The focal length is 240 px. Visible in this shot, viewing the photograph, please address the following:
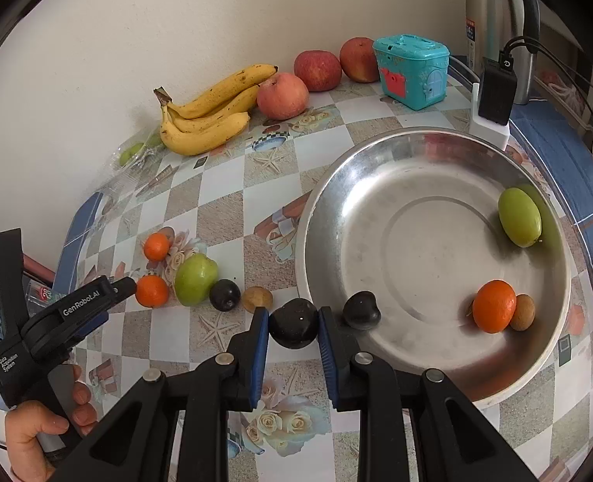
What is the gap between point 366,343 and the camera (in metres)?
0.154

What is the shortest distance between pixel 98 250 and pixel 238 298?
0.365m

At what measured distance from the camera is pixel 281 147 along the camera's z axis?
11.07 inches

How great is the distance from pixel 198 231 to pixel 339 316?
0.629 ft

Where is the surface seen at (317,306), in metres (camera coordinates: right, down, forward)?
(0.014, 0.044, 0.157)

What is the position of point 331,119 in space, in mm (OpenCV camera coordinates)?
(45, -158, 280)

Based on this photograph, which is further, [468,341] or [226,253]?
[226,253]

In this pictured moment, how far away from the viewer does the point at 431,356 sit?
0.137 meters

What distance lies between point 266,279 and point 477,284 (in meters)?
0.181

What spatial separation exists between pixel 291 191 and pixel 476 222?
18.5 cm

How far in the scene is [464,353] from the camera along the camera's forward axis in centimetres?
12.8

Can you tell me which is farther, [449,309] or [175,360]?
[175,360]

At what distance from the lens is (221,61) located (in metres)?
0.329

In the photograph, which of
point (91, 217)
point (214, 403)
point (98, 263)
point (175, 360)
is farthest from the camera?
point (91, 217)

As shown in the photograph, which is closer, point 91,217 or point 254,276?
point 254,276

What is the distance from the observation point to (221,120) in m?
0.326

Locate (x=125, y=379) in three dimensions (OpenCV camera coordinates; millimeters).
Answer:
(-218, 174, 207)

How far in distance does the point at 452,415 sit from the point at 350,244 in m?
0.159

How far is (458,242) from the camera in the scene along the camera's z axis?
16.7 cm

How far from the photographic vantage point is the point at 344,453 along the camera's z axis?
0.121 metres

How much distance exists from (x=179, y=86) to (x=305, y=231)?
418 mm

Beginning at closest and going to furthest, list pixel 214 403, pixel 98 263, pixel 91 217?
pixel 214 403 → pixel 98 263 → pixel 91 217

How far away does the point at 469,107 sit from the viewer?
226 millimetres
